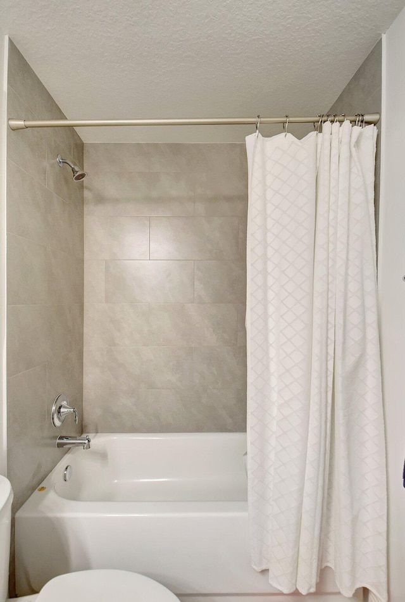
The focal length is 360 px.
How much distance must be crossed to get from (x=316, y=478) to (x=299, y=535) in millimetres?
231

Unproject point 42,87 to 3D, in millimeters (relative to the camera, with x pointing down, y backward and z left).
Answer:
(-1024, -1733, 770)

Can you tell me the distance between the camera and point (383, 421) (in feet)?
4.44

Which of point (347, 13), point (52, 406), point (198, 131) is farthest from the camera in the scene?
point (198, 131)

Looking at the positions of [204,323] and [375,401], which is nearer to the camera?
[375,401]

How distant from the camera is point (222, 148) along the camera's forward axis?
7.94ft

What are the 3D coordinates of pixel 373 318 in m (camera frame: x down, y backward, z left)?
(0.06, -1.37, -0.65)

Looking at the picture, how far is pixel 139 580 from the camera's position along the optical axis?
3.98 feet

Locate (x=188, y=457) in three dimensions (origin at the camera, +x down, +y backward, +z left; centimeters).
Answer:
(102, -236, 9)

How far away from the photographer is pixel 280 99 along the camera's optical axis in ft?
6.18

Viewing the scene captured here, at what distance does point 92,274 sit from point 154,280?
42cm

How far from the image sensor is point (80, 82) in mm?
1731

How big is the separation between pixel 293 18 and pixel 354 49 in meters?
0.34

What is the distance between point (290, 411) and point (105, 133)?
1955mm

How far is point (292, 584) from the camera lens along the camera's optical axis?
4.40 ft

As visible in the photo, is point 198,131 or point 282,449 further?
point 198,131

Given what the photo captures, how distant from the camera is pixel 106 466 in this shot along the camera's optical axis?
7.54ft

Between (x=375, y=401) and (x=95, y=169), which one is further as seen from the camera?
(x=95, y=169)

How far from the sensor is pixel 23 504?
59.9 inches

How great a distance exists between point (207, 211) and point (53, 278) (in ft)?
3.55

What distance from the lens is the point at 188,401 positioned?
243 centimetres

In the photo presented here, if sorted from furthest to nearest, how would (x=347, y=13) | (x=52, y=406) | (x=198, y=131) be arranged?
(x=198, y=131) > (x=52, y=406) > (x=347, y=13)

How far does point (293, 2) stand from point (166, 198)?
135 cm
